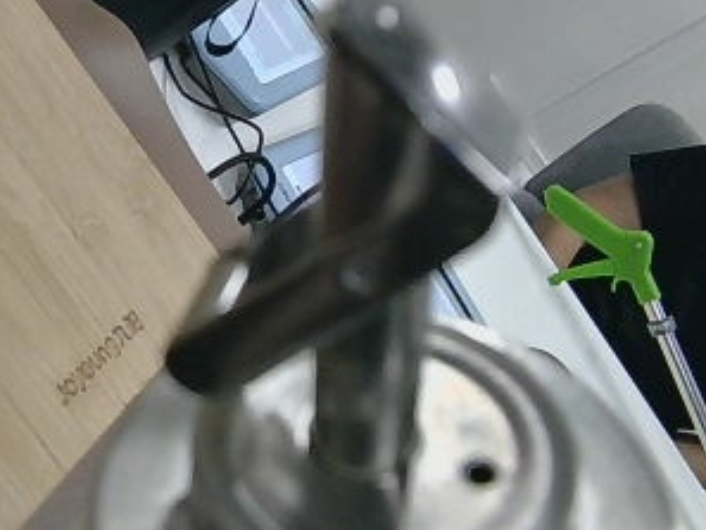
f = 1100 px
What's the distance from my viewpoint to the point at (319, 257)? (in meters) Roughly 0.153 meters
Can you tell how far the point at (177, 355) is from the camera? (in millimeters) Roughly 166 millimeters
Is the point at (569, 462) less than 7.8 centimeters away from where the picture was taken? No
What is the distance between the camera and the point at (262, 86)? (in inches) Roughly 34.1 inches
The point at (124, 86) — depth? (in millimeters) Roughly 576 millimeters
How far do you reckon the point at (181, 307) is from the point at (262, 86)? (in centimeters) Roughly 38.3 centimeters
